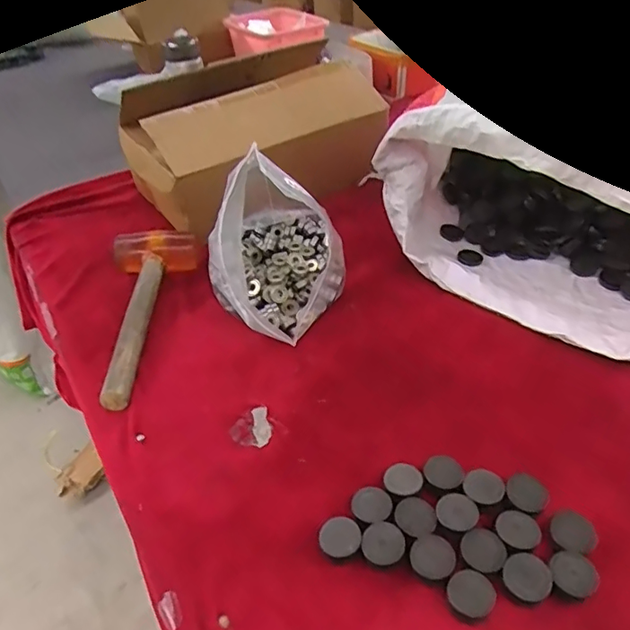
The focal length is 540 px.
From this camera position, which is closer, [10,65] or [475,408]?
[475,408]

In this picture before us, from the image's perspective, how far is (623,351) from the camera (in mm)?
555

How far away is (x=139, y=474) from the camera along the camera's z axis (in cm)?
50.3

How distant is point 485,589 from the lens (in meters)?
0.388

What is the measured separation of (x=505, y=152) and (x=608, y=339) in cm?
23.1

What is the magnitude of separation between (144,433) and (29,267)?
41.1cm

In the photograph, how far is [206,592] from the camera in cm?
41.0

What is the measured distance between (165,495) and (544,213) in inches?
22.82

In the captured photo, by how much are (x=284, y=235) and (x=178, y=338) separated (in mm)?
203

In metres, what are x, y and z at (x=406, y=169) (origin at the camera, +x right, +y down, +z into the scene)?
(0.115, -0.185, 0.680)

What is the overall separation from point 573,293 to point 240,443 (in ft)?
1.425

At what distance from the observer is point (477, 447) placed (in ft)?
1.660

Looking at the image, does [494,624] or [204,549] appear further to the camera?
[204,549]

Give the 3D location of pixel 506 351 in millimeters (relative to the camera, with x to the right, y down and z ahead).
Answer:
(208, 39, 582)

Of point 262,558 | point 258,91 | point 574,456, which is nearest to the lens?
point 262,558

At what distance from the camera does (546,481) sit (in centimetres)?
47.3

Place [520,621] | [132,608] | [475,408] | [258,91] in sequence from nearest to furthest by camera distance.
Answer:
1. [520,621]
2. [475,408]
3. [258,91]
4. [132,608]

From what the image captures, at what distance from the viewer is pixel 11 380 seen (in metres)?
1.588

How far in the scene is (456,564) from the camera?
400 millimetres

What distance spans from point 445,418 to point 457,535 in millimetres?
130

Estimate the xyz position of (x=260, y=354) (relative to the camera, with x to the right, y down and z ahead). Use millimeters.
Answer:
(-61, 45, 603)

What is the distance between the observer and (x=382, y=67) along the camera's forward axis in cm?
115.7

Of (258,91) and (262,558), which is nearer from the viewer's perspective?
(262,558)
